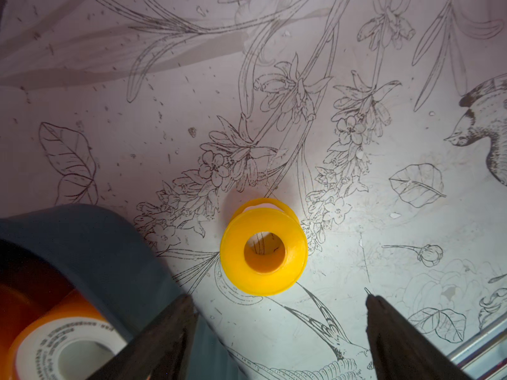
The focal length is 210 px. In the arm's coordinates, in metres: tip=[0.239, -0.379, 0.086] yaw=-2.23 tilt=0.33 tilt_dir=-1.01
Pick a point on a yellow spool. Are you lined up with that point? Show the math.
Yellow spool: pixel (263, 273)
Going straight down, the gripper lands at: (273, 241)
Gap right in the image ≈ -0.008 m
Gap up in the image ≈ -0.010 m
Image right, in the arm's axes = (cos(yaw), sin(yaw)) = (cos(-2.23), sin(-2.23)) = (-0.612, -0.790)
Image up, in the arm's axes = (-sin(yaw), cos(yaw)) = (0.790, -0.612)
Move = gap right * image right + gap up * image up = -0.008 * (-0.612, -0.790) + (-0.010) * (0.790, -0.612) = (-0.003, 0.012) m
Target = tip + move = (0.239, -0.379) + (-0.003, 0.012) = (0.236, -0.367) m
Length of the move = sqrt((-0.003)^2 + 0.012^2) = 0.012 m
Lined up (within 0.02 m)? 0.012 < 0.02, so yes
